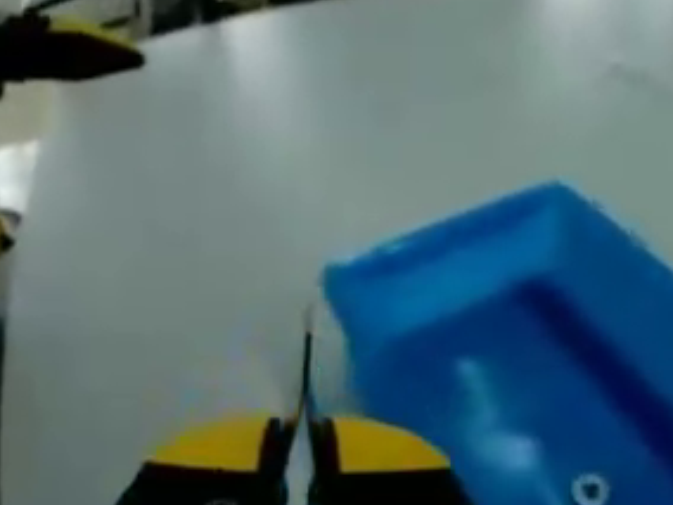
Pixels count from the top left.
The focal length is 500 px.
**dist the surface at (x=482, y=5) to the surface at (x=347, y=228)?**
21.2 inches

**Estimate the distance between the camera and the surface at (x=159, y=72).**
21.5 inches

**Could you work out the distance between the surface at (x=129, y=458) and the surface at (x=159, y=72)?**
19.0 inches

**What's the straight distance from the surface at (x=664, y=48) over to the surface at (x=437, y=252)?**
20.9 inches

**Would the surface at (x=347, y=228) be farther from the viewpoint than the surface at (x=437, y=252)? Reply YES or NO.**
YES

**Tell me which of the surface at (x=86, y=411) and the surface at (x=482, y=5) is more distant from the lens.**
The surface at (x=482, y=5)

